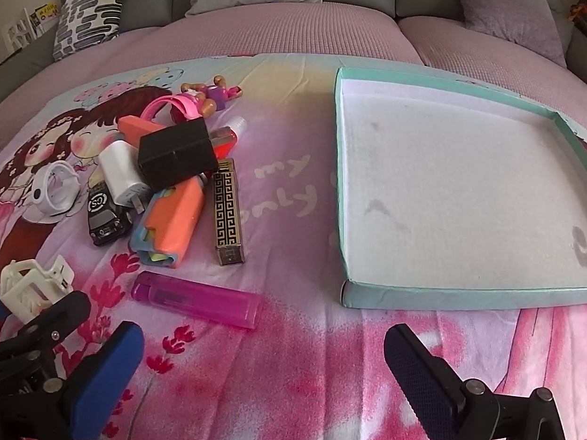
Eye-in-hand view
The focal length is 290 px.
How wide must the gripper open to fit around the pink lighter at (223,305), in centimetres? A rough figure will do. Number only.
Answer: 2
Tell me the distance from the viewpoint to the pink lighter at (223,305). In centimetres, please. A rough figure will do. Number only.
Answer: 15
